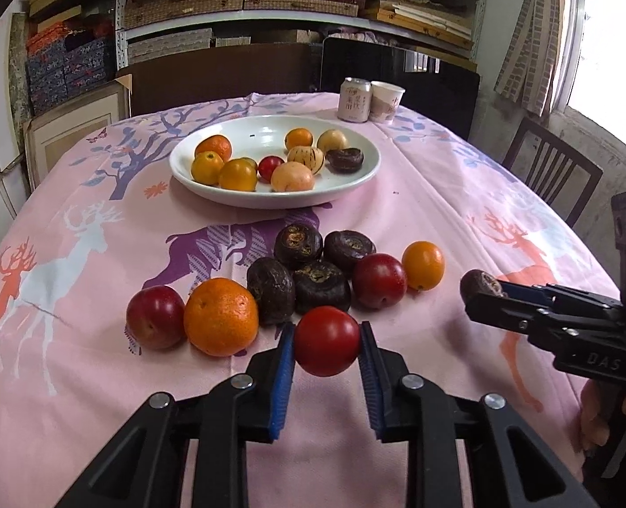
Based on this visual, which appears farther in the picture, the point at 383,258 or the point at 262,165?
the point at 262,165

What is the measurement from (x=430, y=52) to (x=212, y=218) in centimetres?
148.9

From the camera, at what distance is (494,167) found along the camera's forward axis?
405 mm

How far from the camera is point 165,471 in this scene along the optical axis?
0.043 m

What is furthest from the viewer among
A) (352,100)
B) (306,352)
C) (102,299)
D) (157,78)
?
(157,78)

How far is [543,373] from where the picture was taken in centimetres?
14.2

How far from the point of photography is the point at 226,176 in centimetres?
24.2

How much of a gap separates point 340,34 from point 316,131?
1.093 meters

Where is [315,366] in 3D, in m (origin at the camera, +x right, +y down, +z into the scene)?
(0.001, 0.047, 0.109)

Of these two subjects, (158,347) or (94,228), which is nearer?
(158,347)

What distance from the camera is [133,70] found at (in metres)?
0.789

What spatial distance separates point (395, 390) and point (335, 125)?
39.0 cm

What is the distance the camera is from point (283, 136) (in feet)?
1.287

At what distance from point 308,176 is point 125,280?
0.634ft

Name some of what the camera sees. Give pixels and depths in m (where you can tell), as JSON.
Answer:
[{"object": "mandarin", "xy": [221, 316], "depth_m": 0.138}, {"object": "small orange", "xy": [423, 265], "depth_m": 0.194}, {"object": "drink can", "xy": [355, 101], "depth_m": 0.474}, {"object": "paper cup", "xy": [386, 102], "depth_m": 0.481}, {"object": "white plate", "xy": [369, 170]}, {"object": "pink cloth", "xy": [419, 202], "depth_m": 0.304}]

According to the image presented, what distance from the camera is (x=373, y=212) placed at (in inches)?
10.83

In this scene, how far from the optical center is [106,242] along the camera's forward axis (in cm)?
21.5

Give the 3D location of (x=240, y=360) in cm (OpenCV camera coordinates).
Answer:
(-4.5, 6.5, 15.6)
